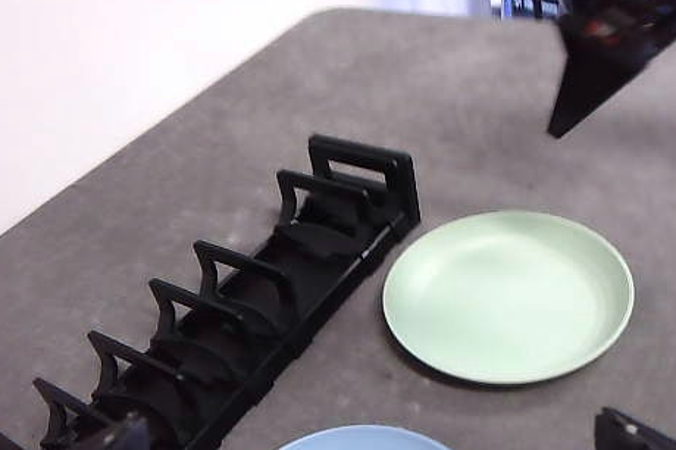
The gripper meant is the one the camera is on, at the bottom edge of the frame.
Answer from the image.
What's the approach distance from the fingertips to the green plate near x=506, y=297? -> 0.416 m
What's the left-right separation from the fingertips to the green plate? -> Right by 0.113 m
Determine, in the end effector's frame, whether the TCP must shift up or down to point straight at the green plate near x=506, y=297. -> Down
